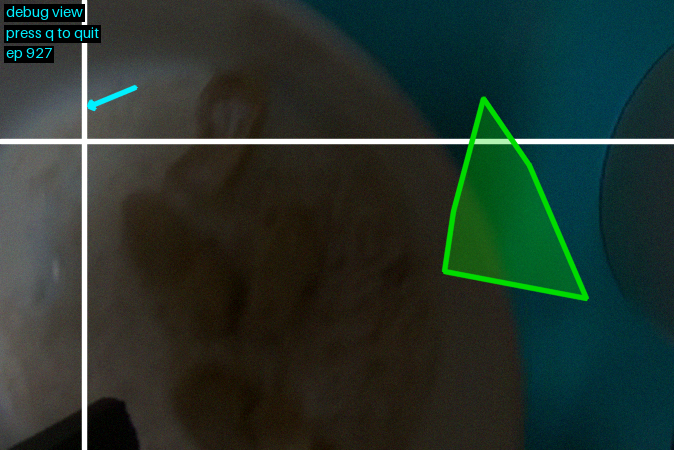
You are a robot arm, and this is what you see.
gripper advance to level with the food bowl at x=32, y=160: 0.040 m
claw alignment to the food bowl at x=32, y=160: left 0.072 m, up 0.030 m
